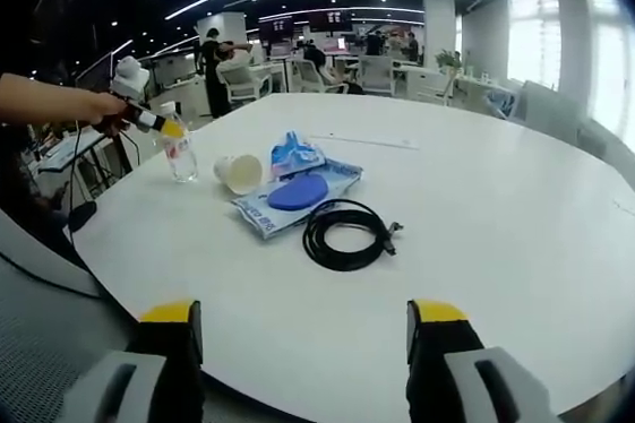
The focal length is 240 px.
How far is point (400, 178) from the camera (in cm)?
42.7
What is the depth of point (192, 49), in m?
4.68
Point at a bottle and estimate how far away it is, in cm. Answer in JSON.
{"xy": [181, 160], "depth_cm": 44.4}
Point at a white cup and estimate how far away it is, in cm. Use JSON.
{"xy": [239, 172], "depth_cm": 39.8}
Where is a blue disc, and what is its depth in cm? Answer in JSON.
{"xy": [307, 189], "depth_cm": 39.3}
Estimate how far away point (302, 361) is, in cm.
18.5
